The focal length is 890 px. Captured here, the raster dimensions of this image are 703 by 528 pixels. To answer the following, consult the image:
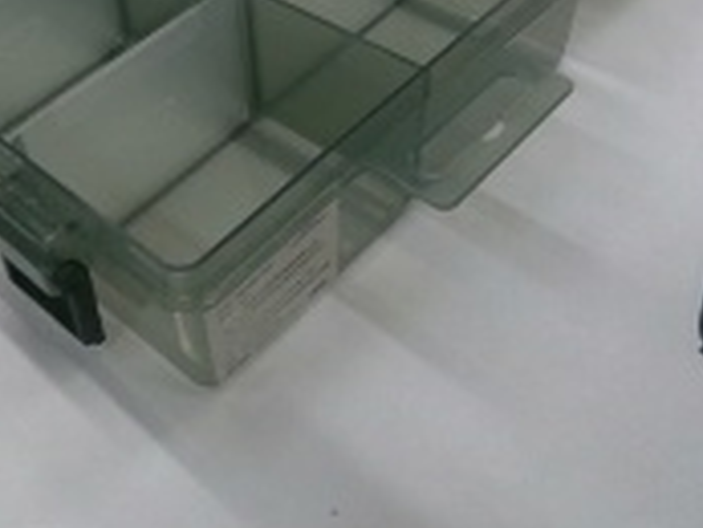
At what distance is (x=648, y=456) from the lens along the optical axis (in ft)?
0.550

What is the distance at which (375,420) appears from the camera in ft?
0.559

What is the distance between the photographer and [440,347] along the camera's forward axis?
18.0cm

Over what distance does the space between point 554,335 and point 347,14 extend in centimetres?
9.7

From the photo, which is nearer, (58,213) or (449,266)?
(58,213)

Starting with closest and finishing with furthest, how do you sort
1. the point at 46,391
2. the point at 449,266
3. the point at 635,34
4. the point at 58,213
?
1. the point at 58,213
2. the point at 46,391
3. the point at 449,266
4. the point at 635,34

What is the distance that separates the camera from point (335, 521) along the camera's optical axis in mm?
158

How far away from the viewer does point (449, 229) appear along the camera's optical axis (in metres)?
0.198

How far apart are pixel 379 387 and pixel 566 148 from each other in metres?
0.077

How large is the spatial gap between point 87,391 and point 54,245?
1.36 inches

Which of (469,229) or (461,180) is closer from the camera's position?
(461,180)

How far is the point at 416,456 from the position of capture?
166mm

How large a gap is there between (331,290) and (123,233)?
5.8 centimetres

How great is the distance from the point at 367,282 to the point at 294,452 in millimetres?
41

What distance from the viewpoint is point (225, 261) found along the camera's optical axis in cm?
14.1

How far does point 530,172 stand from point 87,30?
0.378 feet

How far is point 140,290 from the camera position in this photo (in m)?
0.149

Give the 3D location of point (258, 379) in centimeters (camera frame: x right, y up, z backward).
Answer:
(-1.9, -2.2, -17.4)

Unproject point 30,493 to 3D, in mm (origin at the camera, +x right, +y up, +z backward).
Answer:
(-59, -42, -159)

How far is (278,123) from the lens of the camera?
8.31 inches

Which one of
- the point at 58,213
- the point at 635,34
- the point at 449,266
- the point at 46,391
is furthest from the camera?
the point at 635,34

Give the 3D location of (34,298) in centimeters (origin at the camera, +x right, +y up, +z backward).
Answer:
(-6.5, -0.7, -17.6)

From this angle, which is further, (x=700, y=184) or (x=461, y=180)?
(x=700, y=184)
